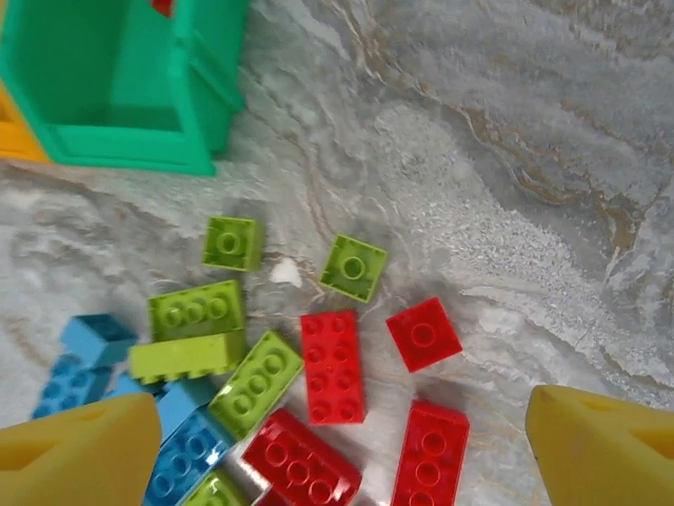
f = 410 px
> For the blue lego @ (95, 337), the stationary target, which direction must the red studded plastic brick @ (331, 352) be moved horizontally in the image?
left
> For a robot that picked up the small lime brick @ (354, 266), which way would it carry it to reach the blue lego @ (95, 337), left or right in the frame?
left
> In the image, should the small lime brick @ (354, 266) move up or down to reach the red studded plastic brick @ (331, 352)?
down
